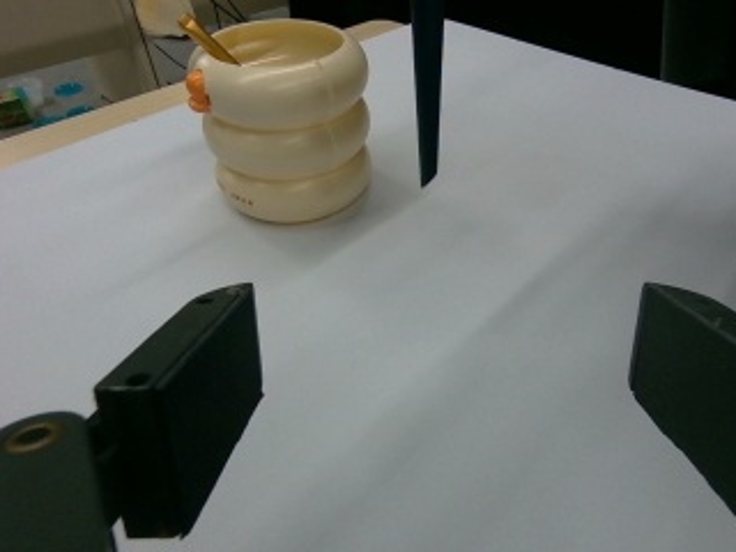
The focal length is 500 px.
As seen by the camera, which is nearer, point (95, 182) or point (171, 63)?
point (95, 182)

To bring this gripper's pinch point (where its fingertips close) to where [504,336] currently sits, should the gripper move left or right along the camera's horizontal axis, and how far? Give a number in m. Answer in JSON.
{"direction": "right", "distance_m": 0.053}

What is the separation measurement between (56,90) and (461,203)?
6.356 feet

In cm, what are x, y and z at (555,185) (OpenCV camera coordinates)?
(13.7, -6.6, 35.3)

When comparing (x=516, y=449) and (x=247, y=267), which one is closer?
(x=516, y=449)

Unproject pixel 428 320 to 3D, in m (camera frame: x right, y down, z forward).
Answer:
(0.033, 0.024, 0.265)

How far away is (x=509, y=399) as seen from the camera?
0.749 feet

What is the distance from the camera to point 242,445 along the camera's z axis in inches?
8.62

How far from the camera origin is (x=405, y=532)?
18.9 cm

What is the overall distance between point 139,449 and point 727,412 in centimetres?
8.6

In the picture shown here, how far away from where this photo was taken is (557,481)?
0.656ft

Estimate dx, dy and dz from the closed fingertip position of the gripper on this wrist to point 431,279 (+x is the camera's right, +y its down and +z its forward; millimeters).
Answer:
(18, -6, 175)

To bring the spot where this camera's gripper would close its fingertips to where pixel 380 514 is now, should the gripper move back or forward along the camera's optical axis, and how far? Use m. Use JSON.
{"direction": "forward", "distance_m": 0.082}

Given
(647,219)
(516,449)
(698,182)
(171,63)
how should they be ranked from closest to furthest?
(516,449), (647,219), (698,182), (171,63)

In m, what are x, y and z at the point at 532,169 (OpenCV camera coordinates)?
(0.125, -0.081, 0.369)

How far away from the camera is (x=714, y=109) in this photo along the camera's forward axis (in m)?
0.436

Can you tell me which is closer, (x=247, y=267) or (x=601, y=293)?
(x=601, y=293)

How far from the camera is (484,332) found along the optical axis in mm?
258

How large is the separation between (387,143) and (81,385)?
267mm

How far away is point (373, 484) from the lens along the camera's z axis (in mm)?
204

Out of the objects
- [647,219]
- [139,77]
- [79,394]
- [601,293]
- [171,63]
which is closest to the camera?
[79,394]

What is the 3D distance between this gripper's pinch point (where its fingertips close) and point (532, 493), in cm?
12.6

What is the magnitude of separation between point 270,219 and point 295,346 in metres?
0.099

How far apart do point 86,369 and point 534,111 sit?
39.1 centimetres

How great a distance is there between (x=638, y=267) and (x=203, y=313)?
0.909ft

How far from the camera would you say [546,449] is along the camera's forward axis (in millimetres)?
210

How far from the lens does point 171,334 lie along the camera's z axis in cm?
8.1
